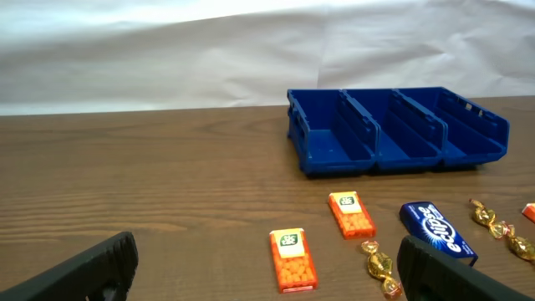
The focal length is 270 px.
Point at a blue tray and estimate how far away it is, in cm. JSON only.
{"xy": [361, 130], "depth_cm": 40.1}
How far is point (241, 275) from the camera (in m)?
0.269
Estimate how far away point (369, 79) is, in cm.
61.4
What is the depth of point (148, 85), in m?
0.575
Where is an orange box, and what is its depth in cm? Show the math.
Position in the image: (292, 259)
Edges: (274, 263), (310, 256)
Size in pixels = sqrt((310 - 274)**2 + (263 - 256)**2) = 37 px
Physical size ~ 3.7 cm
Depth = focal length * physical size / size in pixels = 270 * 3.7 / 37 = 27.0 cm
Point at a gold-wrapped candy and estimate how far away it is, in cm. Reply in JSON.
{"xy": [379, 262], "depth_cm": 27.0}
